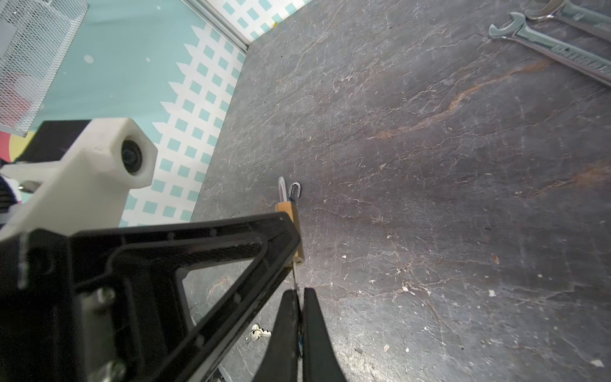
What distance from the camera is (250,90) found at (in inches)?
22.84

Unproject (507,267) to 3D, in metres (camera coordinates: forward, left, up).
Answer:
(0.166, -0.161, -0.062)

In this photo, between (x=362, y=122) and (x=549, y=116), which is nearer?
(x=549, y=116)

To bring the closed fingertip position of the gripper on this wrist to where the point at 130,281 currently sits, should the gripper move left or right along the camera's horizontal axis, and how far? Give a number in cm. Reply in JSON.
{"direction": "left", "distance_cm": 6.0}

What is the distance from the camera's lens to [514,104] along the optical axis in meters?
0.191

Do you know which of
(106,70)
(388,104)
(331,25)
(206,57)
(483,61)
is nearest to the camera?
(483,61)

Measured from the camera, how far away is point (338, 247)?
267mm

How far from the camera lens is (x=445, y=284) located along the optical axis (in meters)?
0.188

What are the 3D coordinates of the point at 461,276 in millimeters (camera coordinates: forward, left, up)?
(182, -138, -74)

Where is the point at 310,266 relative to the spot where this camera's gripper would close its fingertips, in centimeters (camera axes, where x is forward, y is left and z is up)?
(19.3, -1.5, -5.4)

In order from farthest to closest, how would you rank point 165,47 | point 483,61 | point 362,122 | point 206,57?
point 206,57
point 165,47
point 362,122
point 483,61

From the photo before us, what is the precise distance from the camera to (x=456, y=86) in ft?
0.749

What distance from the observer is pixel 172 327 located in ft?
0.288

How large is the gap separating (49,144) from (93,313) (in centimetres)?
9.0

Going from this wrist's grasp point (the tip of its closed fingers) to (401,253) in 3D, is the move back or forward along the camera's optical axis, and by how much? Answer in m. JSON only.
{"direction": "forward", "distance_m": 0.123}

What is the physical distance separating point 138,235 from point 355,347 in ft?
0.761

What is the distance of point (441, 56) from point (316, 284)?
298 mm

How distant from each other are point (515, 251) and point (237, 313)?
0.686 feet

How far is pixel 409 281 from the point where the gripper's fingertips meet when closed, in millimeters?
159

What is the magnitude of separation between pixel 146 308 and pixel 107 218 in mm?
68

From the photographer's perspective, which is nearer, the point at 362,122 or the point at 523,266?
the point at 523,266

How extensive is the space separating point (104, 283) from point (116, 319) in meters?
0.012

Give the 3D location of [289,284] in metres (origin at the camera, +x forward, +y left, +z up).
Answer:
(0.302, 0.016, -0.135)

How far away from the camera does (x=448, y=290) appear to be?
185 mm

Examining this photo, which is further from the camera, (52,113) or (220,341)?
(52,113)

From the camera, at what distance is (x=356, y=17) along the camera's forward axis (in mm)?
370

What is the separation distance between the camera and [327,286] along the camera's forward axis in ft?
0.859
